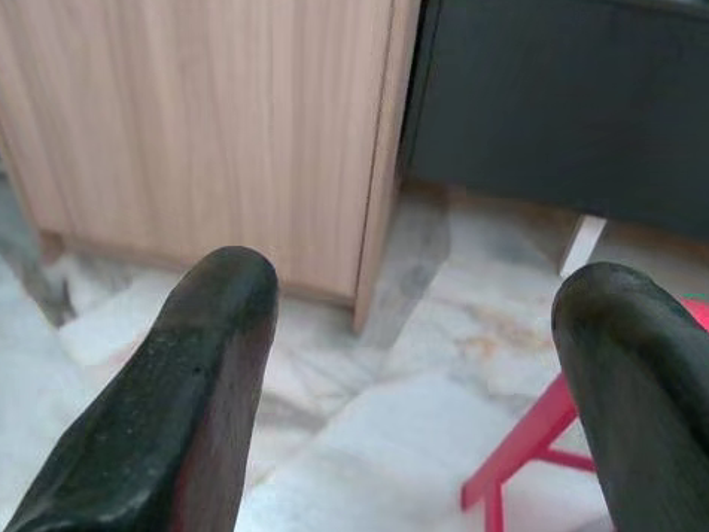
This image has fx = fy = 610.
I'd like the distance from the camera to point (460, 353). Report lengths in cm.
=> Around 101.7 cm.
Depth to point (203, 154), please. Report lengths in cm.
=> I'd estimate 83.2 cm.
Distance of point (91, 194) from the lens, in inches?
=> 36.4 in, roughly.
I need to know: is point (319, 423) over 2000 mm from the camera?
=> nope
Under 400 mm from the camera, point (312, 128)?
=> nope
